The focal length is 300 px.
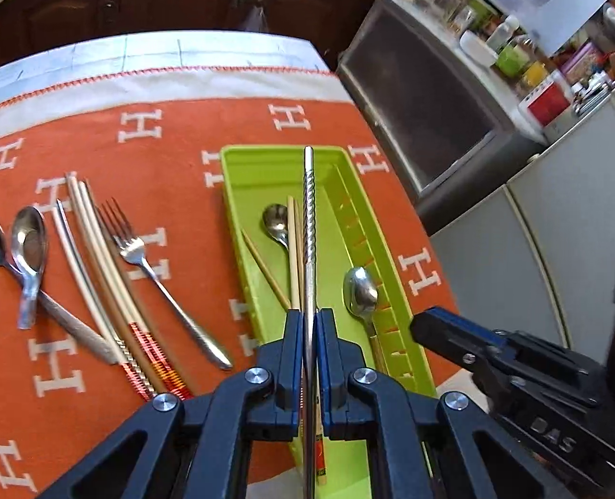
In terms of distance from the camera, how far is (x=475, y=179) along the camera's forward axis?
59.0 centimetres

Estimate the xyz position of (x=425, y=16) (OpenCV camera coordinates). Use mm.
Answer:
(345, -673, 603)

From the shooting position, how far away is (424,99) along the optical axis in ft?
2.081

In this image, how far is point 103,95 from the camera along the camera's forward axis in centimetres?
24.7

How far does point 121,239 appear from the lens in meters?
0.202

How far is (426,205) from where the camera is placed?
2.342 ft

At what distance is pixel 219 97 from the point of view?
305mm

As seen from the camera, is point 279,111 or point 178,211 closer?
point 178,211

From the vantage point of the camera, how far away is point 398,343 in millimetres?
225

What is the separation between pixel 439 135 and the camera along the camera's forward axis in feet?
2.051

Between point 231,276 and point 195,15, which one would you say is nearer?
point 231,276

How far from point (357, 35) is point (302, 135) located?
732mm

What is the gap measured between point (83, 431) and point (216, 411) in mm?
178

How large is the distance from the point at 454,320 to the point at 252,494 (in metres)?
0.186

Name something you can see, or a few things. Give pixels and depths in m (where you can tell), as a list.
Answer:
- wooden handle (378, 352): 0.236 m
- ridged silver metal chopstick (308, 217)
- small steel spoon (275, 222): 0.244 m
- long lime-green plastic tray (233, 217): 0.197 m
- stainless steel fork (162, 284): 0.203 m

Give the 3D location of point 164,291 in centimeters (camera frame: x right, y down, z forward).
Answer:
(-10.6, 3.1, 19.9)

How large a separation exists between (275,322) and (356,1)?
96.3cm

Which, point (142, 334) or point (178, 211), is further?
point (178, 211)
